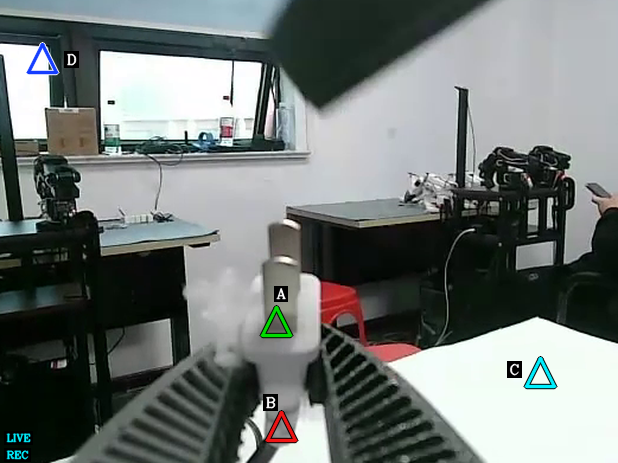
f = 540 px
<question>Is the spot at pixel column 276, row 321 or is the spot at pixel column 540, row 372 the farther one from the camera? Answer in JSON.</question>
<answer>{"estimate": "spot at pixel column 540, row 372"}</answer>
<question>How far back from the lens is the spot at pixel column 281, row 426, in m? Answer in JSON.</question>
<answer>{"estimate_m": 0.12}</answer>
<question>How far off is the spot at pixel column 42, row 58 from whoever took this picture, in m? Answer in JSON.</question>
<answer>{"estimate_m": 1.56}</answer>
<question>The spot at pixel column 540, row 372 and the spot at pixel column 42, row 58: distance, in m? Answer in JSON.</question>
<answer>{"estimate_m": 1.58}</answer>
